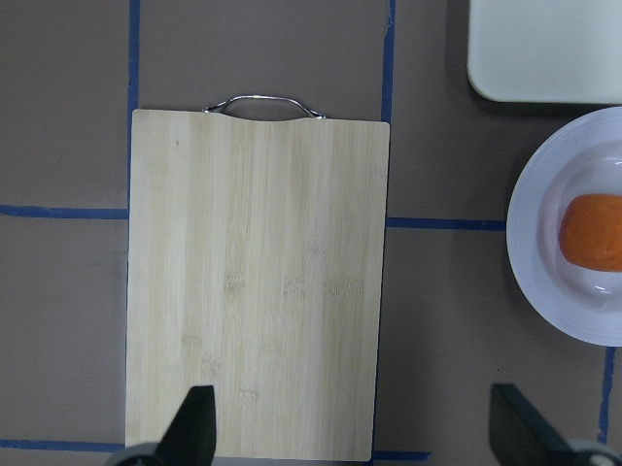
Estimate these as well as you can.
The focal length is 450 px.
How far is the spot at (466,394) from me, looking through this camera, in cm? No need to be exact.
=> 45 cm
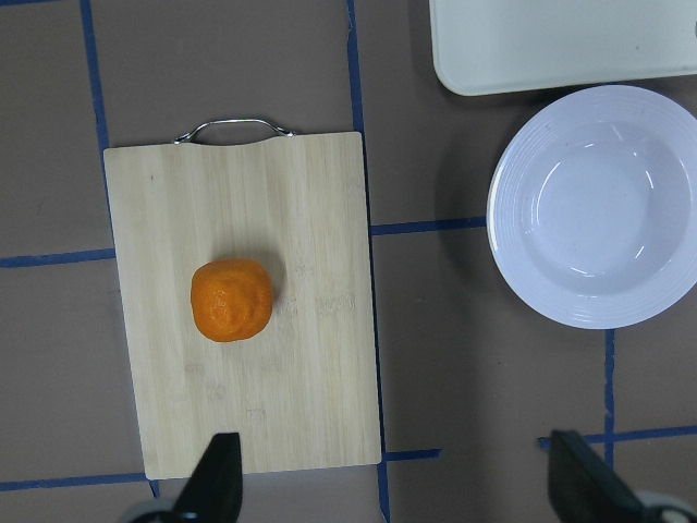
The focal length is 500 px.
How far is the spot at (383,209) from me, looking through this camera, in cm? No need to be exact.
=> 49 cm
